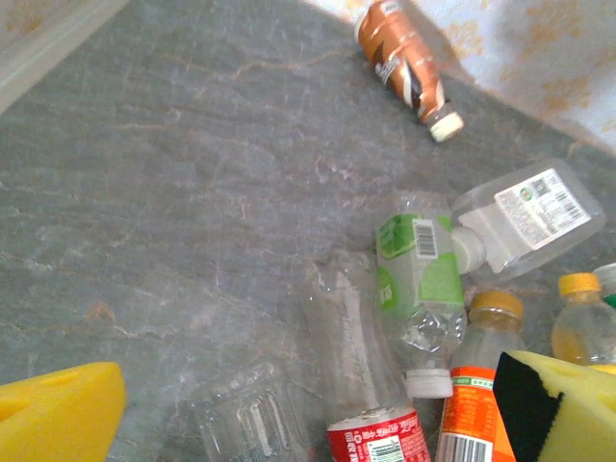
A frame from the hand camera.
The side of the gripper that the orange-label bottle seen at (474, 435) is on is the right.
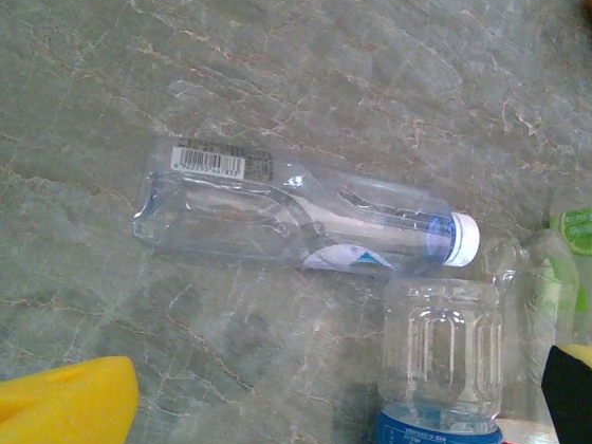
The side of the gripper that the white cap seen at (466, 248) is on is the right.
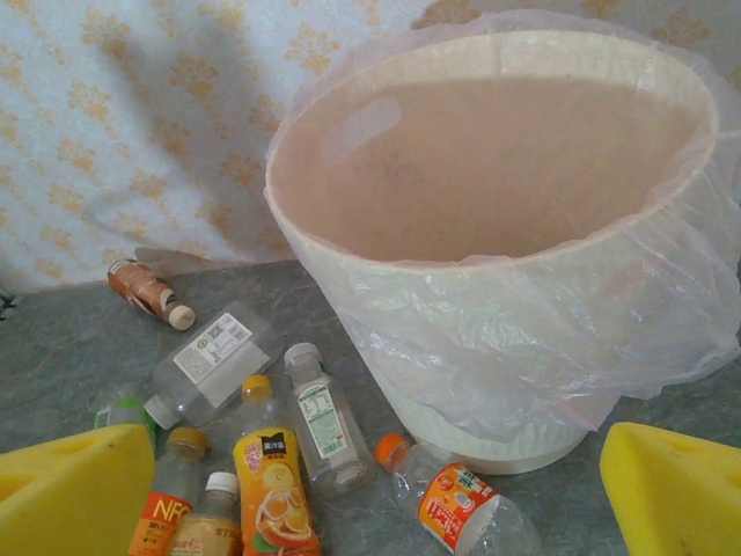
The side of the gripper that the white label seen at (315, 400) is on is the left.
